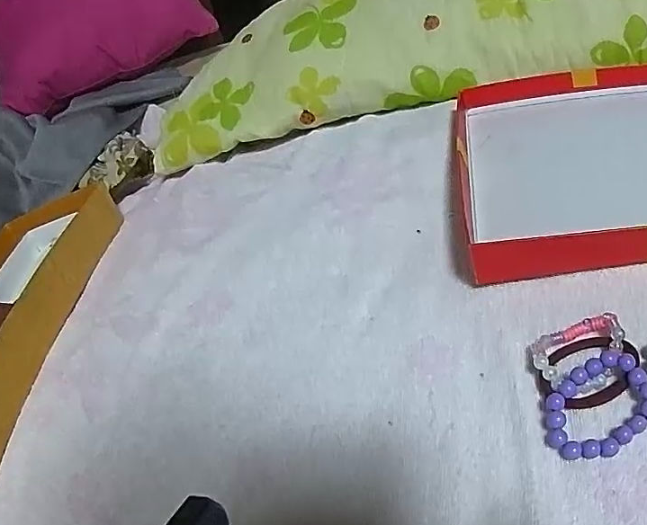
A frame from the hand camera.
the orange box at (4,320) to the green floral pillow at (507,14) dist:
0.606 m
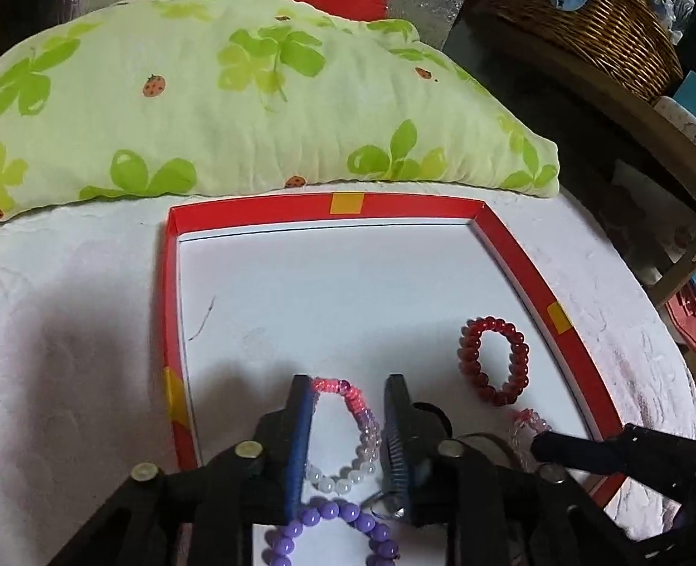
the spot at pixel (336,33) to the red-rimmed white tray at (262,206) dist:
0.249 m
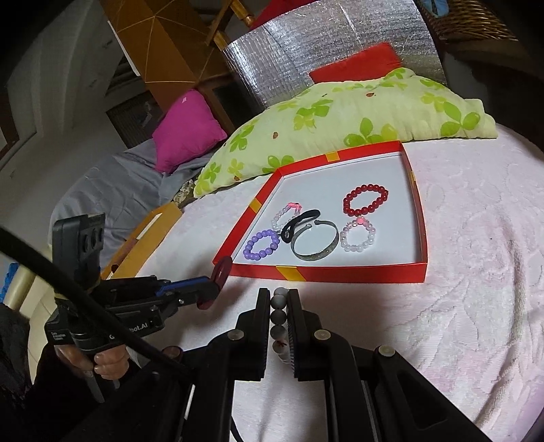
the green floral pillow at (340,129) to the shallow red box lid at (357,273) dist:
0.342 m
